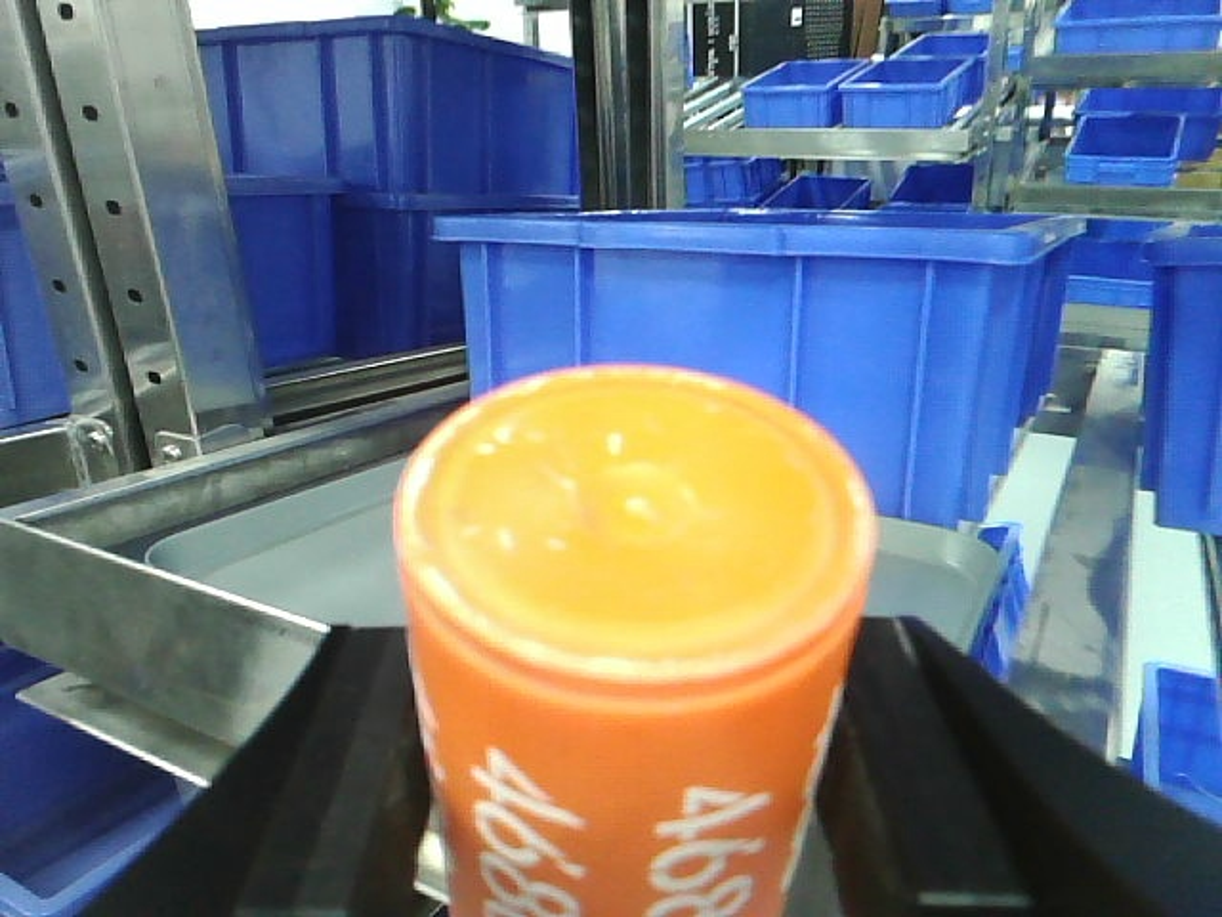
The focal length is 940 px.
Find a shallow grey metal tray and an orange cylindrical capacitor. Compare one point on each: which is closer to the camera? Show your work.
Shallow grey metal tray: pixel (289, 554), depth ≈ 50.0 cm
Orange cylindrical capacitor: pixel (634, 554), depth ≈ 8.6 cm
Comparison: 8.6 < 50.0
Answer: orange cylindrical capacitor
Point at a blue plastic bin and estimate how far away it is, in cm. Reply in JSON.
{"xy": [764, 325], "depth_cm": 53.2}
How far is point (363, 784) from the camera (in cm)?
8.1
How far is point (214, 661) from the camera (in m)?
0.393
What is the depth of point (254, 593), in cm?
46.0
